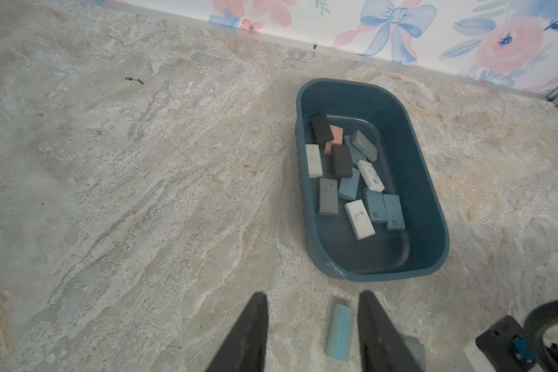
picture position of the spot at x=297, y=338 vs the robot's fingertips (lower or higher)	lower
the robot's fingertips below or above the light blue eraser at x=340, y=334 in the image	above
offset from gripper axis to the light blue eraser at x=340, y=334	2.5 cm right and 19.1 cm down
